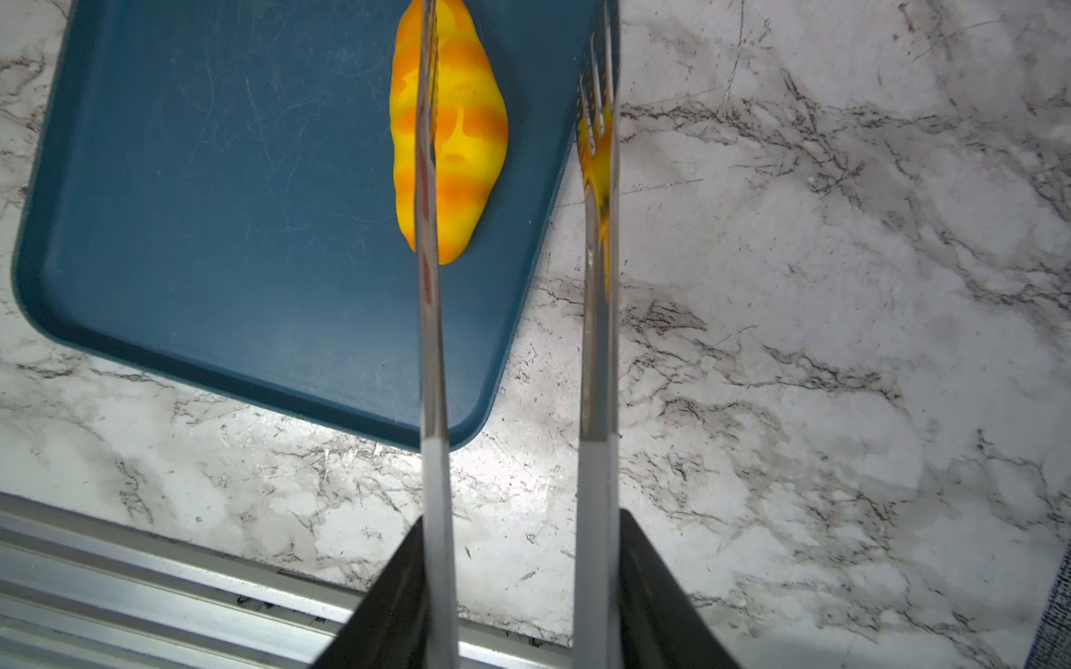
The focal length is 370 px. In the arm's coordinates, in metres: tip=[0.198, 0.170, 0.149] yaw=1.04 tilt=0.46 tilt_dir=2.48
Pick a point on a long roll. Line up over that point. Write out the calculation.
Long roll: at (463, 145)
Going straight down, the gripper lands at: (510, 409)
Error right in the picture ≈ -0.026 m
Error up in the picture ≈ 0.133 m
Picture right, in the arm's axes = (cos(yaw), sin(yaw)) = (cos(1.04), sin(1.04)) = (0.506, 0.862)
Picture up, in the arm's axes = (-sin(yaw), cos(yaw)) = (-0.862, 0.506)
Move = error right × picture right + error up × picture up = -0.026 × (0.506, 0.862) + 0.133 × (-0.862, 0.506) = (-0.128, 0.045) m
Goal = tip + move = (0.198, 0.170) + (-0.128, 0.045) = (0.070, 0.215) m
Length of the move = √((-0.128)² + 0.045²) = 0.136 m
Lined up before moving (within 0.02 m)? 0.136 ≥ 0.02, so no
